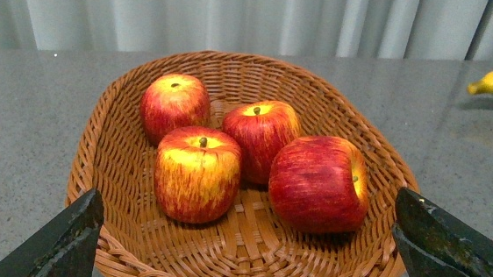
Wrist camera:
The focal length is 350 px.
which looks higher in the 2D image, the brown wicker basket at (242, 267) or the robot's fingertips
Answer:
The robot's fingertips
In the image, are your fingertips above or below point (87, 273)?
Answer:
Above
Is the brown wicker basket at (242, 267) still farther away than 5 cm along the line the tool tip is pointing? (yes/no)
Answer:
Yes
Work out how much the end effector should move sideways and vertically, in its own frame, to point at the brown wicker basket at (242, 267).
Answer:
1.2 cm to the right, 14.0 cm down
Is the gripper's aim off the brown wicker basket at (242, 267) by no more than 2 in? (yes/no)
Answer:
No
